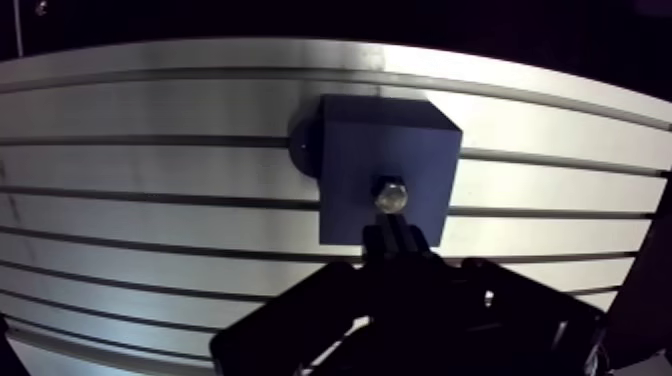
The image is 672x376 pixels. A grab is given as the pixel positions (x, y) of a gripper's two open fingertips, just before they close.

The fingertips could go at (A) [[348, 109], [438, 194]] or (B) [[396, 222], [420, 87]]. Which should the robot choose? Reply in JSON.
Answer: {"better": "B", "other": "too_narrow"}

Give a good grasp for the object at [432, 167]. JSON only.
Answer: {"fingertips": [[387, 221], [400, 88]]}

